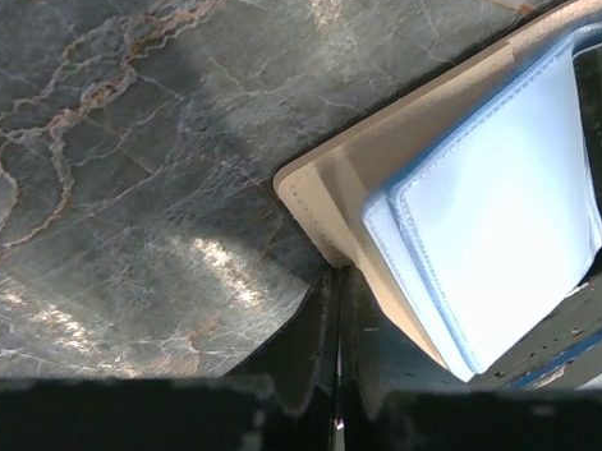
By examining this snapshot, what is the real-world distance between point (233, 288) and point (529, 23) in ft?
0.300

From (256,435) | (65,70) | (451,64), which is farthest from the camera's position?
(451,64)

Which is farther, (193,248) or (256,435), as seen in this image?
(193,248)

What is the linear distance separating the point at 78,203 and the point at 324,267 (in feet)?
0.209

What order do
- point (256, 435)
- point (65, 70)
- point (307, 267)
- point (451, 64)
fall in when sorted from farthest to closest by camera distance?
point (307, 267) > point (451, 64) > point (65, 70) > point (256, 435)

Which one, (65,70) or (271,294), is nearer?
(65,70)

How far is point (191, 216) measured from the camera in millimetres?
119

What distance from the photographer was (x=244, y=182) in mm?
117

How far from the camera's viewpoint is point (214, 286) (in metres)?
0.137

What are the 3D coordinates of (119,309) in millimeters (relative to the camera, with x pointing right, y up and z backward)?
(-41, -19, -131)

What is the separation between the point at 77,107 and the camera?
0.094 m

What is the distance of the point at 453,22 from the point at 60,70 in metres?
0.072

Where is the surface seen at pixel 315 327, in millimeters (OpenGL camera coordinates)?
(3, -18, -100)

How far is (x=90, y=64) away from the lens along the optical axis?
0.294ft

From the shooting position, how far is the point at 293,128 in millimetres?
112

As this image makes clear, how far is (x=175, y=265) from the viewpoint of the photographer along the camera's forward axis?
5.01 inches

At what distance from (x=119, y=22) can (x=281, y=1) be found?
2.6 cm

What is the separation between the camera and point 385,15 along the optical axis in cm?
10.1

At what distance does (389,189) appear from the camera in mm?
122

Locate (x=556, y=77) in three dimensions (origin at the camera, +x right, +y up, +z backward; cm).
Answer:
(5.8, 3.3, -11.9)

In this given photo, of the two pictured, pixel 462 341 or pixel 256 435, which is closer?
pixel 256 435

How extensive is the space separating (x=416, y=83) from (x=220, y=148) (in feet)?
0.141
